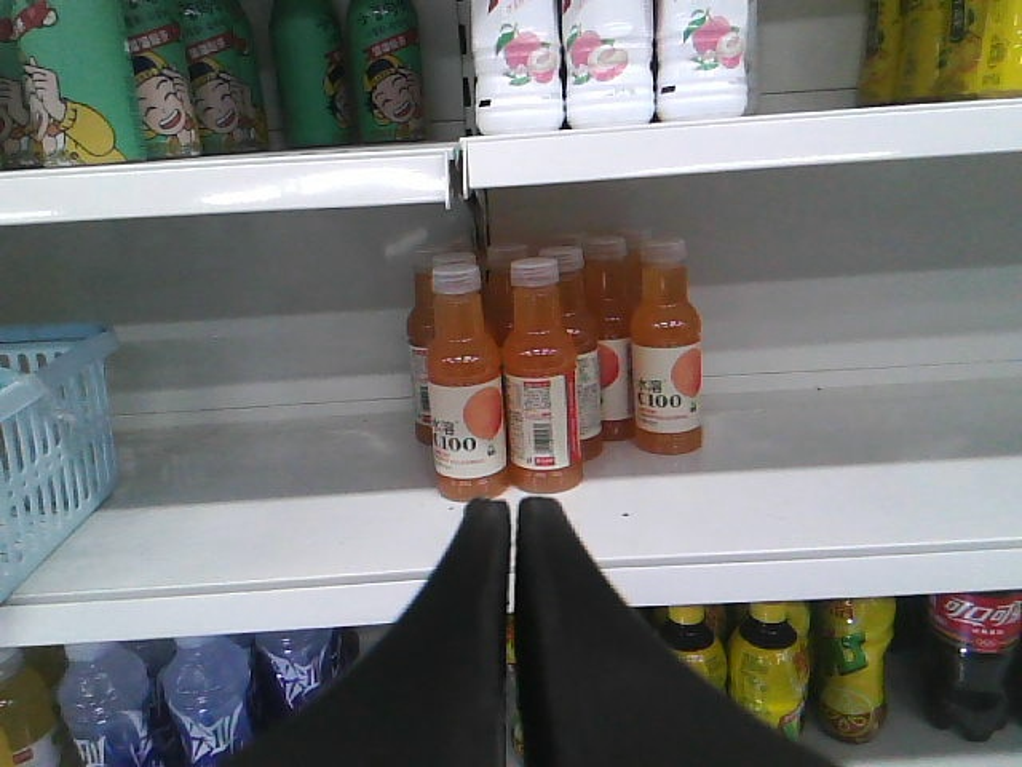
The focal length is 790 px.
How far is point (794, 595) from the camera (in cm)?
55.9
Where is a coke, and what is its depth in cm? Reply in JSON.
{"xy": [966, 662], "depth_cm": 73.8}
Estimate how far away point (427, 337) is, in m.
0.756
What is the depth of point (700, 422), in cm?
74.4
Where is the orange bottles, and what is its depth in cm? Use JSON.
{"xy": [543, 376], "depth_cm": 64.4}
